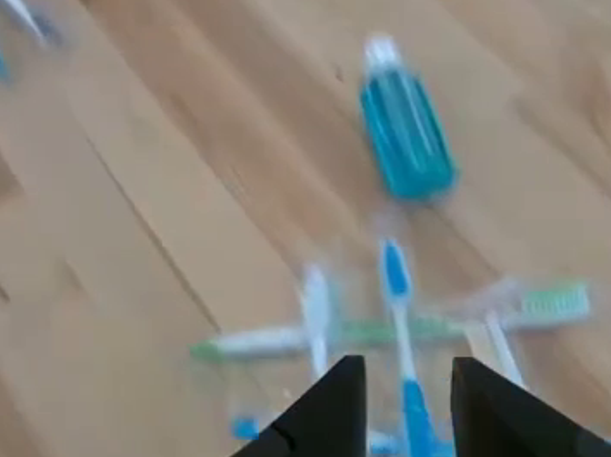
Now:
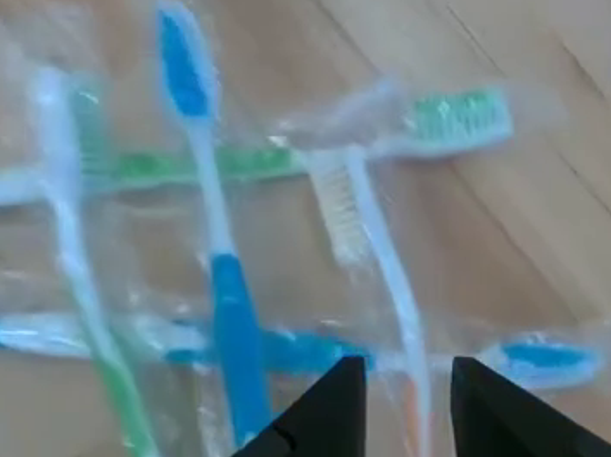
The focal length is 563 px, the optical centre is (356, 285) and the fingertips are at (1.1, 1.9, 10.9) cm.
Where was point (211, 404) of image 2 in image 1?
out of view
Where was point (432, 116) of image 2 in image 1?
[538, 301]
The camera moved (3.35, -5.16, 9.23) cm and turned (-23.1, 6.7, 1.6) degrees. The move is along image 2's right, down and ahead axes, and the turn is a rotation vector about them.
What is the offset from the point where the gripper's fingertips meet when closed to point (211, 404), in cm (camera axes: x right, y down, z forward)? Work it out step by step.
In image 1: out of view, so can't triangulate
Depth ≈ 16.8 cm
Right of the camera = (x - centre x) · depth / focal length = (211 - 356) · 16.8 / 563 = -4.3 cm
Down from the camera = (y - centre y) · depth / focal length = (404 - 285) · 16.8 / 563 = 3.6 cm
From the fingertips = (right, down, depth) - fingertips = (-4.3, 3.6, 16.8) - (1.1, 1.9, 10.9) = (-5.4, 1.7, 5.9) cm
Between the fingers? no
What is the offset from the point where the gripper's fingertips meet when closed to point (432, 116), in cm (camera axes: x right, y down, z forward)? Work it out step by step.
In image 1: (538, 301)
Lens distortion: small
Without the rotation = (538, 301) rotated by (23.1, -6.7, -1.6) degrees = (475, 62)
Parallax in y = 62 - 116 = -54 px
Pixels from centre = 62 - 285 = -223 px
Depth = (focal length · move down - pixels from centre · move ahead) / parallax = (563 · (-5.16) - (-223) · 9.23) / (-54) = (-2905.08 - (-2058.29)) / (-54) = -846.79 / (-54) = 15.7 cm
Right of the camera = (x - centre x) · depth / focal length = (432 - 356) · 15.7 / 563 = 2.1 cm
Down from the camera = (y - centre y) · depth / focal length = (116 - 285) · 15.7 / 563 = -4.7 cm
From the fingertips = (right, down, depth) - fingertips = (2.1, -4.7, 15.7) - (1.1, 1.9, 10.9) = (1.0, -6.6, 4.8) cm
Between the fingers? no
